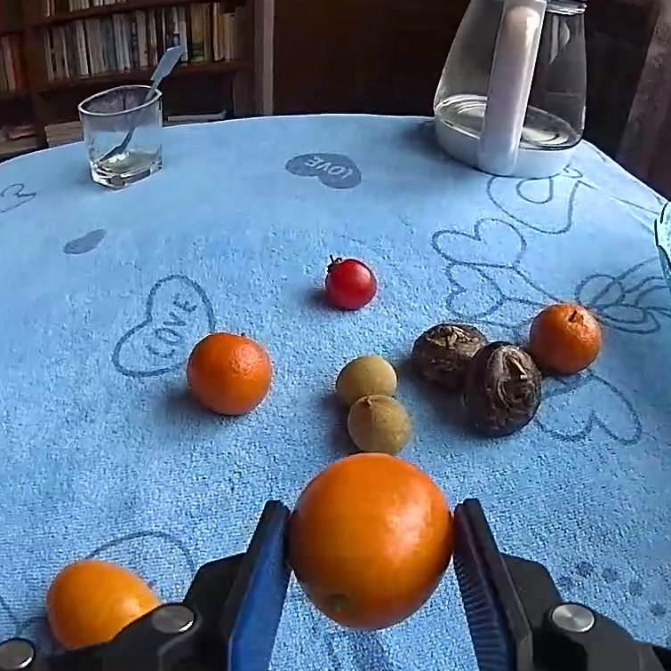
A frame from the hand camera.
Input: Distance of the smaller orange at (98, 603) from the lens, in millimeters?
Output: 149 millimeters
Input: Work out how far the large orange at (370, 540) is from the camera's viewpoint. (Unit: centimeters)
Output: 10.3 centimeters
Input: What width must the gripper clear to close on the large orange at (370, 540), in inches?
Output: 1.3 inches
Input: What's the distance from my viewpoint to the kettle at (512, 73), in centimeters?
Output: 37.1 centimeters
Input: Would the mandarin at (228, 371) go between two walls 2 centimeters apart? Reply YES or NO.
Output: NO
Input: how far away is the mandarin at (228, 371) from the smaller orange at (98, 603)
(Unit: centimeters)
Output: 11.5 centimeters
